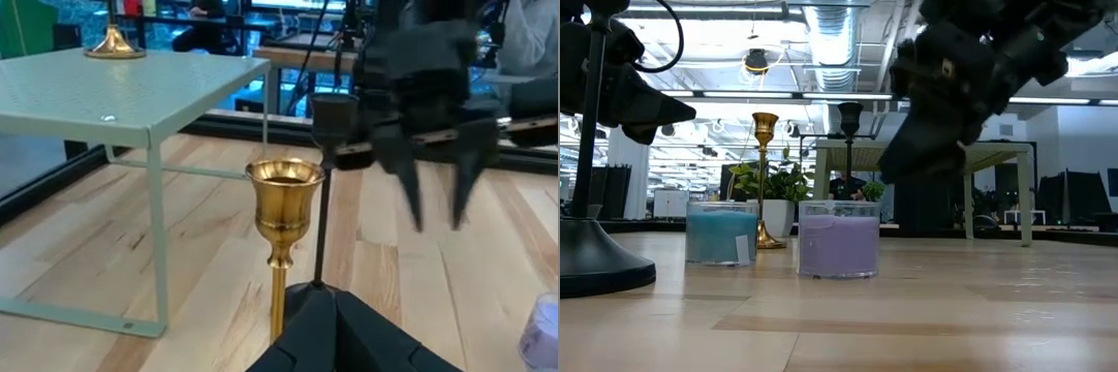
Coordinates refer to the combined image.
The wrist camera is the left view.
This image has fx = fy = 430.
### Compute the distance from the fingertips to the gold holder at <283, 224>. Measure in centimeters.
Around 7.5 centimeters.

